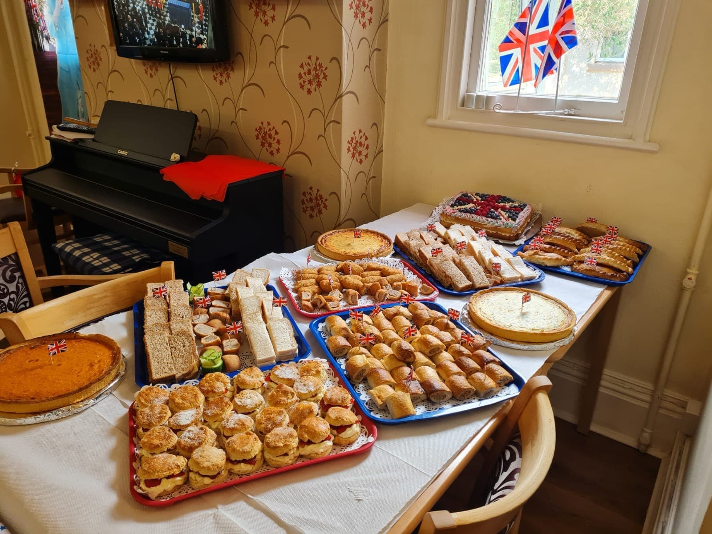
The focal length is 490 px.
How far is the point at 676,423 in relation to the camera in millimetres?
1949

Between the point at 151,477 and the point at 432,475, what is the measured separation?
460mm

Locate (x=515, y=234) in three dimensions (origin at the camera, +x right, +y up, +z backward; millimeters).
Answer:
(588, 119, -1798)

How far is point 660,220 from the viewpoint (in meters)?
1.79

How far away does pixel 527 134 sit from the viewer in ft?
6.44

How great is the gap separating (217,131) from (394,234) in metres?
1.38

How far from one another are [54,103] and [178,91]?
191 cm

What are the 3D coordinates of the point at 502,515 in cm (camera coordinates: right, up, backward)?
(21, -36, -71)

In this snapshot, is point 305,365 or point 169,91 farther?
point 169,91

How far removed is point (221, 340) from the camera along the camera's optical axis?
1.18 meters

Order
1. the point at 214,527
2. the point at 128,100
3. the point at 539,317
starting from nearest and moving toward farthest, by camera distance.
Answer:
the point at 214,527 → the point at 539,317 → the point at 128,100

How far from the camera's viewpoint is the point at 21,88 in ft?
13.4

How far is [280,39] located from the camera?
2268mm

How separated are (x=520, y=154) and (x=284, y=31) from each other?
1202mm

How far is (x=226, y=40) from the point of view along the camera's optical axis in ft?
7.87

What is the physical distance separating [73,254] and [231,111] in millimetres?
1092

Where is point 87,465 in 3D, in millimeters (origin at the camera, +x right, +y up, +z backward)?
(-460, -340, -837)

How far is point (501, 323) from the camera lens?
49.8 inches

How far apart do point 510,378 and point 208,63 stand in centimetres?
233

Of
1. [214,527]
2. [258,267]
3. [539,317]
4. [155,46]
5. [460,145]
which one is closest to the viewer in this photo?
[214,527]

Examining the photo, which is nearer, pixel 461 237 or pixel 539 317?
pixel 539 317

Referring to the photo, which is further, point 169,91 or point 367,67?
point 169,91

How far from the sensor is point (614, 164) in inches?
71.6
